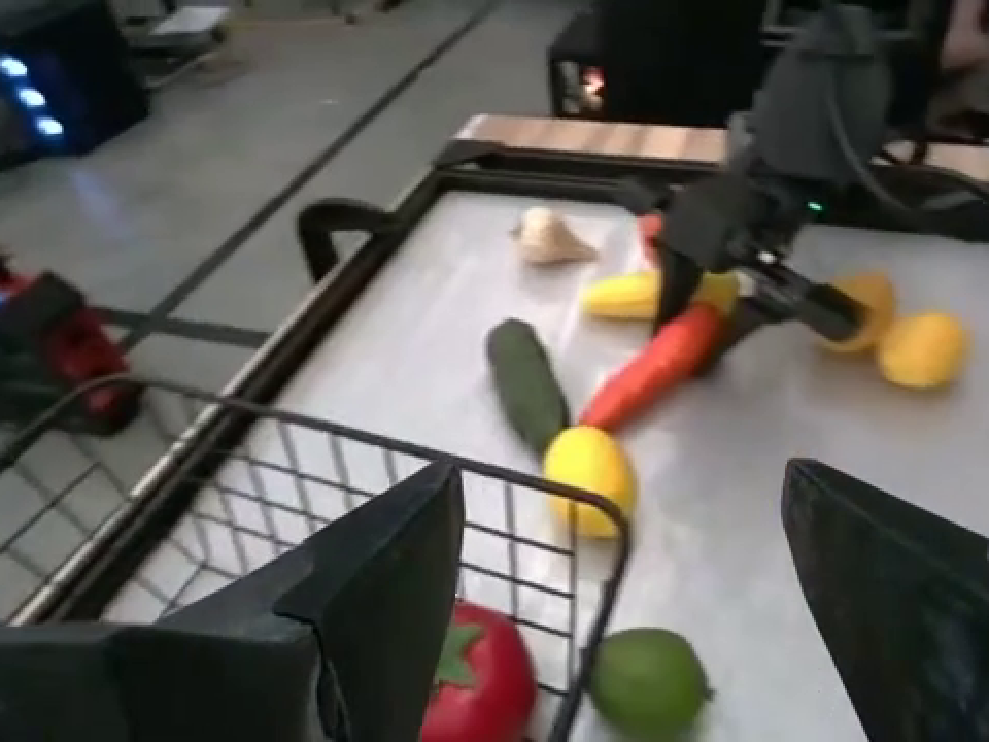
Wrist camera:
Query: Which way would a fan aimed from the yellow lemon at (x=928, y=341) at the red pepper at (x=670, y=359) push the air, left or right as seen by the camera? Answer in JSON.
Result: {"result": "left"}
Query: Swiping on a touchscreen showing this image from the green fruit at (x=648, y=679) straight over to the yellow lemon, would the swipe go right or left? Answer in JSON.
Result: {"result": "right"}
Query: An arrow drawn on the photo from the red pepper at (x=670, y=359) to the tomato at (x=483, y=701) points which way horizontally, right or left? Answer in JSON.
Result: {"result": "left"}
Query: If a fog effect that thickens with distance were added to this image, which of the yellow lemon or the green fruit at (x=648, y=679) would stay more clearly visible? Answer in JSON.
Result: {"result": "the green fruit"}
